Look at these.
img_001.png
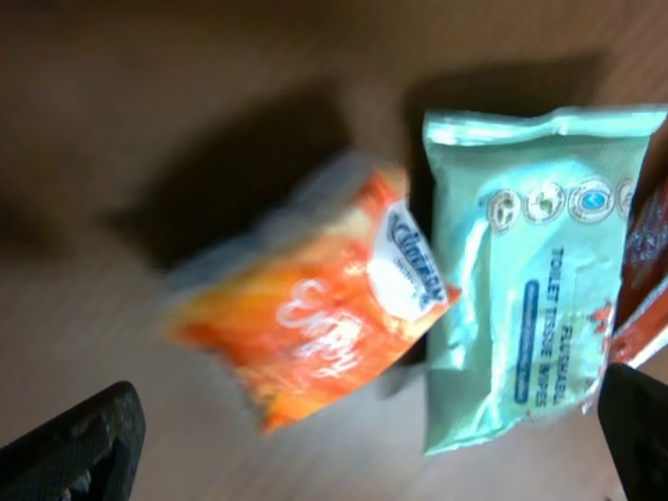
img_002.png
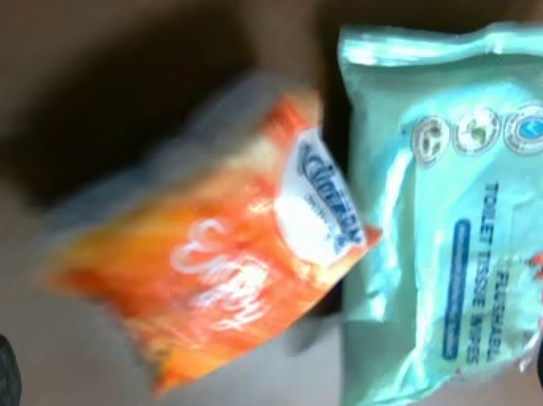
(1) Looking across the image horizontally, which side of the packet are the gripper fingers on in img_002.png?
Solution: left
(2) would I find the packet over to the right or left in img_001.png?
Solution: right
